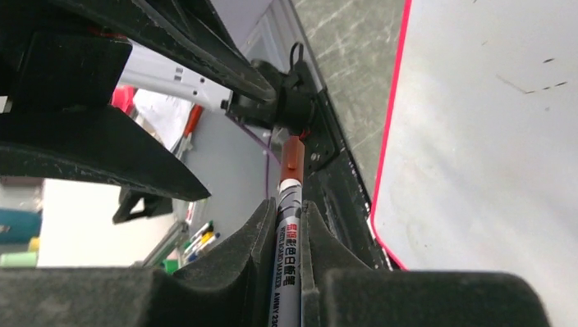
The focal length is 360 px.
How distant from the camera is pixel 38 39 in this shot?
143mm

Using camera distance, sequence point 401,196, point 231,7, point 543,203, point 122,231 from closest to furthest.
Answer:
point 543,203 < point 401,196 < point 231,7 < point 122,231

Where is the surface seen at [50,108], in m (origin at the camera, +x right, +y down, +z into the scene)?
(-0.111, -0.026, 0.168)

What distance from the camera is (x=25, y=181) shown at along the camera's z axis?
259.7 cm

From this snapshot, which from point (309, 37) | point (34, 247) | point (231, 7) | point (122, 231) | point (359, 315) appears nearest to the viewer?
point (359, 315)

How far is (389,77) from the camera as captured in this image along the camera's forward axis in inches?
18.13

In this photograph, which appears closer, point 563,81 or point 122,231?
point 563,81

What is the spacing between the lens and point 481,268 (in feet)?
0.86

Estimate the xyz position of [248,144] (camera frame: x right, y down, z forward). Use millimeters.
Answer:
(-80, -38, 712)

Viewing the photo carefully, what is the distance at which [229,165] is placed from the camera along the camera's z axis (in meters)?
0.76

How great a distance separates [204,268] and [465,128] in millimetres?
218

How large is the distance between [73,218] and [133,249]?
1.29m

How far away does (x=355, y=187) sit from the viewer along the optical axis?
474 millimetres

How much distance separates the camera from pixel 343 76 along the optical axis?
529mm

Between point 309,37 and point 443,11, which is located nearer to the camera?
point 443,11

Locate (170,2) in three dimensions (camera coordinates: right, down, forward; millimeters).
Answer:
(-44, -60, 133)

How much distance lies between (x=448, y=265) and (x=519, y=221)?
0.09 meters

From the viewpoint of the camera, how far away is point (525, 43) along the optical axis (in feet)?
0.61

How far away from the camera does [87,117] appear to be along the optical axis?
0.586 feet

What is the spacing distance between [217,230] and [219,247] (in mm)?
686

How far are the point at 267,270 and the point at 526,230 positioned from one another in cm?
19.4

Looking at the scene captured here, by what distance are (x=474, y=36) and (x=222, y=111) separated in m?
0.33

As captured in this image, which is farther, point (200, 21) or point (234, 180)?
point (234, 180)
